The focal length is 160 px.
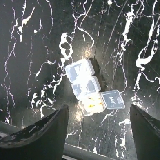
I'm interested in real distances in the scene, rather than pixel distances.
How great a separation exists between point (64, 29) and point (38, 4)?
0.062 metres

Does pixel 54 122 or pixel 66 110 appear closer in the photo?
pixel 54 122

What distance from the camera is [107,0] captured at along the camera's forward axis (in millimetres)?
237

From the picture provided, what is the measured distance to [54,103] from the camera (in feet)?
0.987

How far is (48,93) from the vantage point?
30.2 cm

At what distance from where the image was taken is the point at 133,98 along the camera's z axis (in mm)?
245

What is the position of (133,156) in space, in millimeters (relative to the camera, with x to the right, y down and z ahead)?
(91, 132, 261)

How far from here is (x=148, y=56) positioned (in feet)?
0.746

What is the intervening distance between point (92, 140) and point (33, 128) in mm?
212

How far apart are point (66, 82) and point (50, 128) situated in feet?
0.629

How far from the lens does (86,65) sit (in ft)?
0.795

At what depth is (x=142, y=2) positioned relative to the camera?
219 mm

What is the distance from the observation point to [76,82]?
25.3 cm

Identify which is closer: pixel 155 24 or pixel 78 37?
pixel 155 24

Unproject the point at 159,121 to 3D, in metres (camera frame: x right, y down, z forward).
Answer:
(0.050, 0.027, 0.095)

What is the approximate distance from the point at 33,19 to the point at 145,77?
0.212 metres

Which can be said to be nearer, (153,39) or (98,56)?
(153,39)
